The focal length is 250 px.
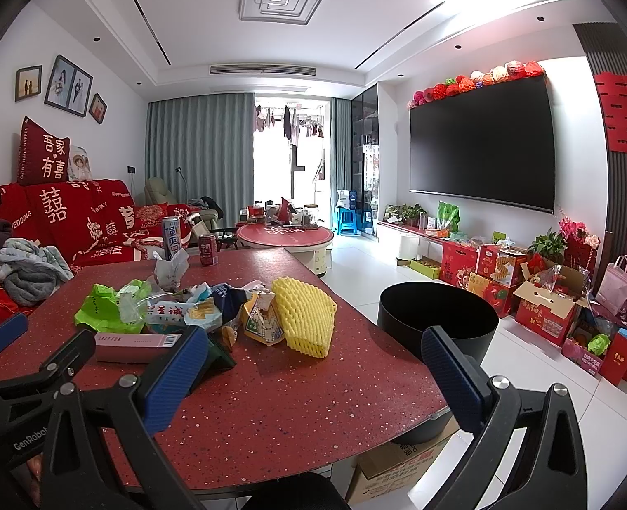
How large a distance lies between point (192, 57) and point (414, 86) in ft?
9.181

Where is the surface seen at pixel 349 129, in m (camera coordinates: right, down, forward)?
(0.603, -2.091, 3.860)

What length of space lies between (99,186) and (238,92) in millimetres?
2654

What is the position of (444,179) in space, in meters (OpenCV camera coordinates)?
(1.332, -0.765, 2.258)

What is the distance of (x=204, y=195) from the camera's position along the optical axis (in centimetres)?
352.6

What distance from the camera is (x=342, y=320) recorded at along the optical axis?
40.7 centimetres

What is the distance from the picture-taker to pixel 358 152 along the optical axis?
3.758 m

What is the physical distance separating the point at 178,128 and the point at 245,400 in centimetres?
408.0

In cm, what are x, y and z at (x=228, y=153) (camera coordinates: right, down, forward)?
(-128.3, -152.3, 347.8)

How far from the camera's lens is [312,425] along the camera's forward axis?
0.673 ft

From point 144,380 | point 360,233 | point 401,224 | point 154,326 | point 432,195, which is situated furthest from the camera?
point 360,233

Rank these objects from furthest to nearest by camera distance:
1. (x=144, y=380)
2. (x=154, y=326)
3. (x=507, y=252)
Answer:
(x=507, y=252)
(x=154, y=326)
(x=144, y=380)

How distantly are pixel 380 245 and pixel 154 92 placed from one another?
12.716 feet

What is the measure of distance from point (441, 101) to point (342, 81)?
5.289 ft

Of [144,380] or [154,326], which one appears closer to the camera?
[144,380]

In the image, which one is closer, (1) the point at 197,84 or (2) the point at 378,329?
(2) the point at 378,329

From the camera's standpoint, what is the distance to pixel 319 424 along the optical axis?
20.7cm

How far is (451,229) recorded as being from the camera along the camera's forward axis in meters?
2.231

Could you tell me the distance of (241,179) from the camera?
363.2 centimetres

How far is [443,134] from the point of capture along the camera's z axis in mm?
2152

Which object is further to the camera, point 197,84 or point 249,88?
point 249,88

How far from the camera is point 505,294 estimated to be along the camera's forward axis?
1.282 m

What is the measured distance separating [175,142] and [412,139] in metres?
3.323
